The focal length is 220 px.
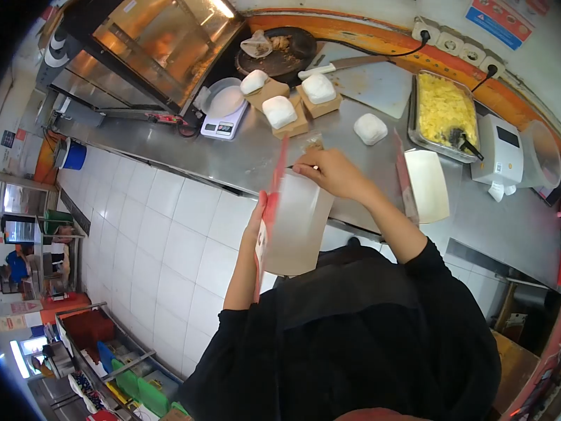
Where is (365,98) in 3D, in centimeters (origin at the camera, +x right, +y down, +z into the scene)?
(25.6, -35.6, 57.1)

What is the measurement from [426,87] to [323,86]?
347 millimetres

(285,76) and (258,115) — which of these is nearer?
(285,76)

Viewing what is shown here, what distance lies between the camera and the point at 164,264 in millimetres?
1727

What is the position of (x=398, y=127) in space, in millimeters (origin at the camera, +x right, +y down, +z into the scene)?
(350, -257, 549)

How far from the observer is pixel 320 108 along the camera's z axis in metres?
0.563

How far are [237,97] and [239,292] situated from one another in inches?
22.91

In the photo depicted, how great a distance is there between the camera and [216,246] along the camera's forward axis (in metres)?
1.581

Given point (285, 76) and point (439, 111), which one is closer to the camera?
point (439, 111)

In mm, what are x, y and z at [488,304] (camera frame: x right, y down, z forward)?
(1480, 685, 887)

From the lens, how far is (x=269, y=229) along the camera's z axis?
0.415 metres

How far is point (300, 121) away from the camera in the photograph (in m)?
0.553

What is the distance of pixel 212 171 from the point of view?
0.681 meters

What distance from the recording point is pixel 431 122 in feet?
1.553

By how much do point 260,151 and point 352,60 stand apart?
0.468m

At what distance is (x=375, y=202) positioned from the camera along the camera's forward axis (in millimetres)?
308

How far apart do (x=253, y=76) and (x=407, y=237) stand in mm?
596

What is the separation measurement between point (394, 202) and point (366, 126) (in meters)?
0.246

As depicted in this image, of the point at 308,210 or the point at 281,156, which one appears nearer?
the point at 308,210

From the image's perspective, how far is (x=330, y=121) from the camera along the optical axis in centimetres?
62.9

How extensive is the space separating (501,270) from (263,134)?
5.396 ft
